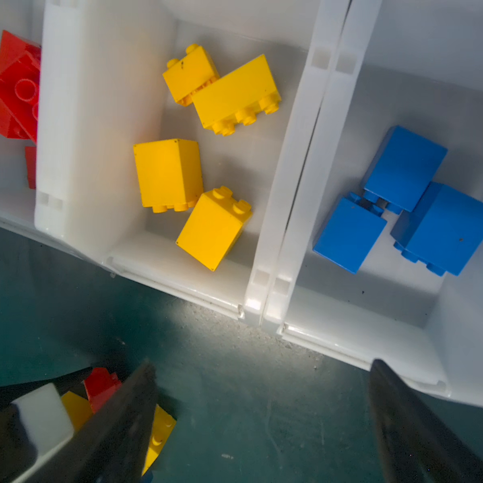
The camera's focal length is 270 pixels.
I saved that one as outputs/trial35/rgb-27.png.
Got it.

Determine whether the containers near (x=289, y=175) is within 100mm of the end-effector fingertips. yes
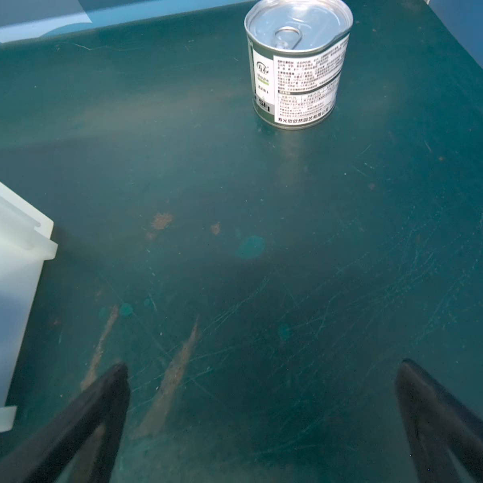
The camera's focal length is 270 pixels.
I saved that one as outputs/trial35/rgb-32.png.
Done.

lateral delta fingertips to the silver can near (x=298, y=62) right 32mm
